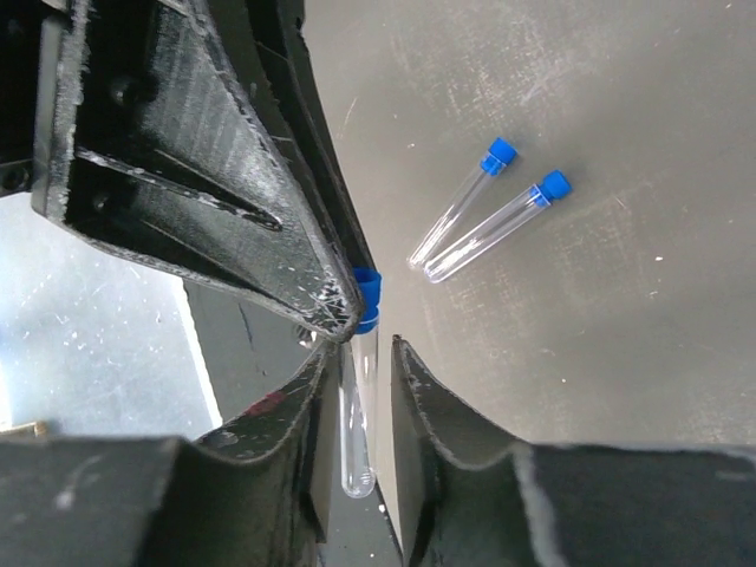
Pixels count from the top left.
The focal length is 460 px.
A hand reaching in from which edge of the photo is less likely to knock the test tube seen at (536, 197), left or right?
Left.
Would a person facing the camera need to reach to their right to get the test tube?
No.
